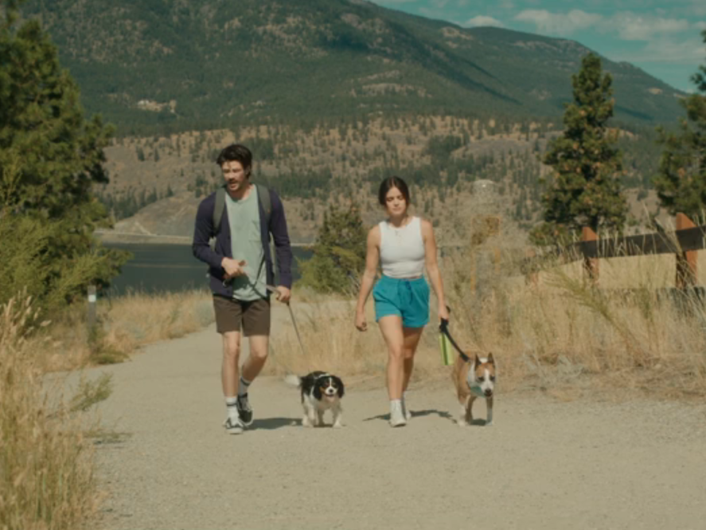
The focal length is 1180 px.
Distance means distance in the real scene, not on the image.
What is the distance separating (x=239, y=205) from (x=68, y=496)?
346 centimetres

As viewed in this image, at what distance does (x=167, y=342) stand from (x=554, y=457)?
59.5 ft

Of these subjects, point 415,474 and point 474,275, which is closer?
point 415,474

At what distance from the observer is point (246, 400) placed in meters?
9.01

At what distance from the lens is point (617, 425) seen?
329 inches

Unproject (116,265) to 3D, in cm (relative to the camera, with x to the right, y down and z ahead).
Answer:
(-616, 2, 3073)

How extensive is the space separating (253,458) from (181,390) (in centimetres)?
658

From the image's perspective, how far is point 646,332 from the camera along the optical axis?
35.0 ft

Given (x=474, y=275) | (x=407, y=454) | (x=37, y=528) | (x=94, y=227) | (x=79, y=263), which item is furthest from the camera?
(x=94, y=227)

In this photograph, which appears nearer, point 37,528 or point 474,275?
point 37,528

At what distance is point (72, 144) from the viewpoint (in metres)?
23.8

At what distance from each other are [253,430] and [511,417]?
199cm

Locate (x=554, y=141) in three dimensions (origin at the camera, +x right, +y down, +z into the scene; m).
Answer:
(7.37, -4.52, 43.17)

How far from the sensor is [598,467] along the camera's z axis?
6864 millimetres

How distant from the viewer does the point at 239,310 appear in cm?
849

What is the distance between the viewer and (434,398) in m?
11.1

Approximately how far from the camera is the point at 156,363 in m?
19.3

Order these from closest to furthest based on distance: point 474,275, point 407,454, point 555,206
point 407,454 < point 474,275 < point 555,206

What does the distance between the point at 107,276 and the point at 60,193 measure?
341 centimetres

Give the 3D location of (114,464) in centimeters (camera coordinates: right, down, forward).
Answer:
(-148, 123, 731)

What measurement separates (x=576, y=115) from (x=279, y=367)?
28.9m

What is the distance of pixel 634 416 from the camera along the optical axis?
8.71m

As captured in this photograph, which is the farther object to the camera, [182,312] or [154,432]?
[182,312]
